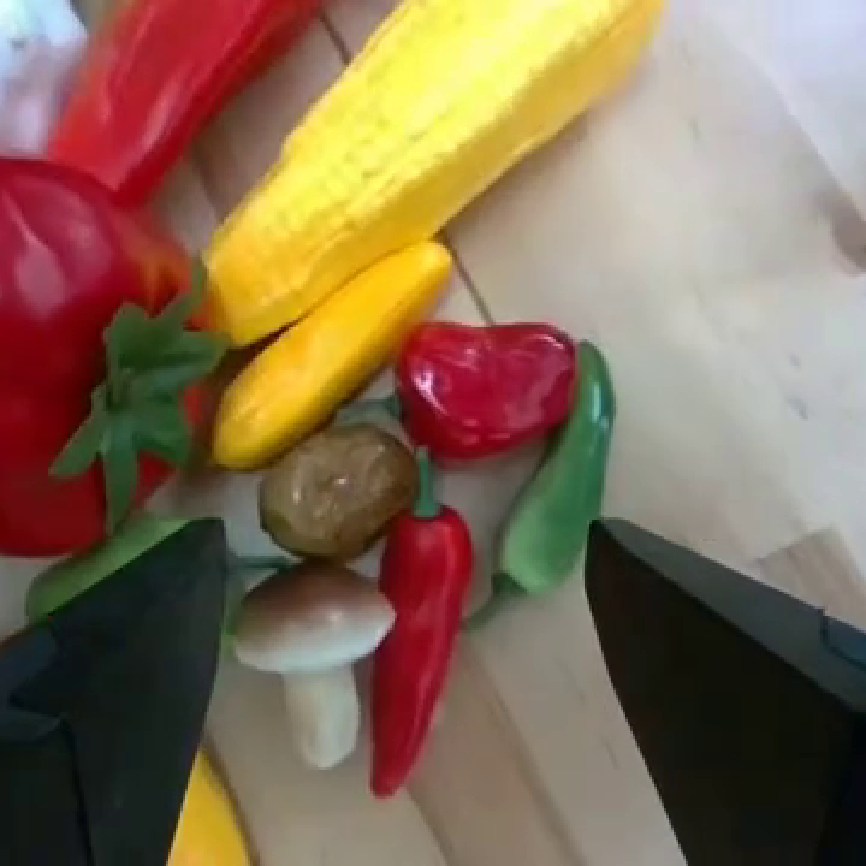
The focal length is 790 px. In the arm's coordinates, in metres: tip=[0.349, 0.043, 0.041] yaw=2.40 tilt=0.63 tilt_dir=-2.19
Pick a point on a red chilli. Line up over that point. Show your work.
Red chilli: pixel (414, 612)
Where the gripper would land: (428, 579)
Gap right in the image ≈ -0.002 m
Gap up in the image ≈ -0.006 m
Image right, in the arm's axes = (cos(yaw), sin(yaw)) = (cos(2.40), sin(2.40)) = (-0.737, 0.675)
Image up, in the arm's axes = (-sin(yaw), cos(yaw)) = (-0.675, -0.737)
Move = gap right · image right + gap up · image up = -0.002 · (-0.737, 0.675) + (-0.006) · (-0.675, -0.737) = (0.006, 0.003) m
Target = tip + move = (0.349, 0.043) + (0.006, 0.003) = (0.355, 0.046) m
Length of the move = √(0.006² + 0.003²) = 0.007 m
Lined up already (within 0.02 m)? 0.007 < 0.02, so yes
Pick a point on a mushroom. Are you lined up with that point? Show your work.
Mushroom: pixel (306, 638)
Where the gripper would land: (428, 579)
Gap right in the image ≈ -0.020 m
Gap up in the image ≈ -0.010 m
Image right, in the arm's axes = (cos(yaw), sin(yaw)) = (cos(2.40), sin(2.40)) = (-0.737, 0.675)
Image up, in the arm's axes = (-sin(yaw), cos(yaw)) = (-0.675, -0.737)
Move = gap right · image right + gap up · image up = -0.020 · (-0.737, 0.675) + (-0.010) · (-0.675, -0.737) = (0.021, -0.006) m
Target = tip + move = (0.349, 0.043) + (0.021, -0.006) = (0.370, 0.037) m
Length of the move = √(0.021² + (-0.006)²) = 0.022 m
Lined up (within 0.02 m)? 0.022 ≥ 0.02, so no
